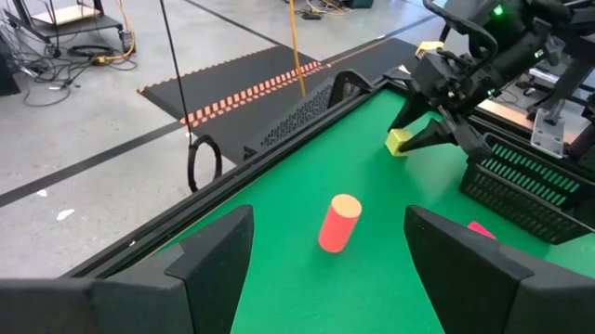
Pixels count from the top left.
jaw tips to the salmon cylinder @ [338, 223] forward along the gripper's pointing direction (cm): 15.7
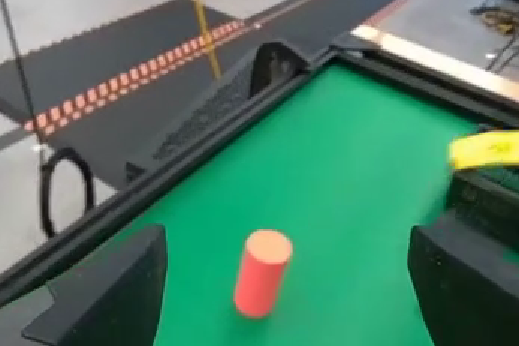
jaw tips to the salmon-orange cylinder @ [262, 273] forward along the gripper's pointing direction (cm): 17.8
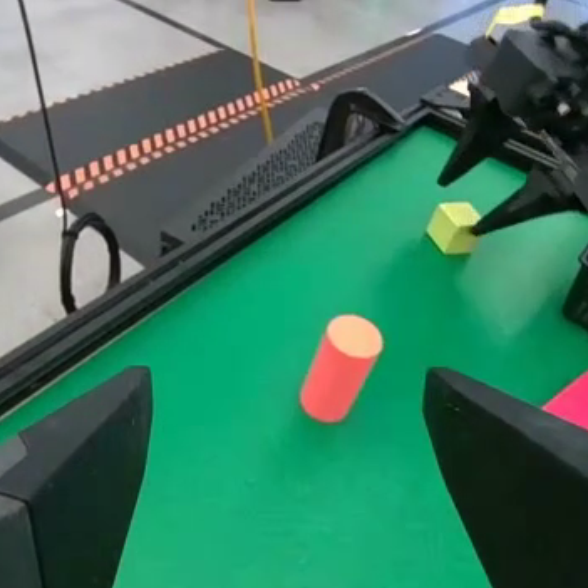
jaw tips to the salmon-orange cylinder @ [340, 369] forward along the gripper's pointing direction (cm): 15.8
